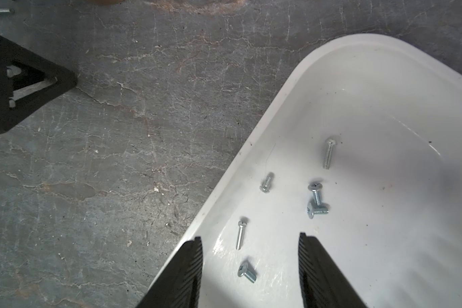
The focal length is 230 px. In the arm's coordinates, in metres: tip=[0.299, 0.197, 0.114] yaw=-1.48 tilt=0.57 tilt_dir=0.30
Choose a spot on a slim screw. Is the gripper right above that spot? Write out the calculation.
Slim screw: at (242, 224)
Spot straight below the gripper: (266, 203)
Offset right in the picture ≈ -0.021 m
Offset up in the picture ≈ -0.017 m
Picture right, in the arm's axes = (cos(yaw), sin(yaw)) = (cos(-1.48), sin(-1.48)) = (0.091, -0.996)
Picture up, in the arm's axes = (-sin(yaw), cos(yaw)) = (0.996, 0.091)
Move = offset right * picture right + offset up * picture up = -0.021 * (0.091, -0.996) + (-0.017) * (0.996, 0.091) = (-0.019, 0.019) m
New position = tip + move = (0.299, 0.197) + (-0.019, 0.019) = (0.280, 0.216) m
Length of the move = sqrt((-0.019)^2 + 0.019^2) = 0.027 m
Lined up (within 0.02 m)? 0.027 >= 0.02, so no
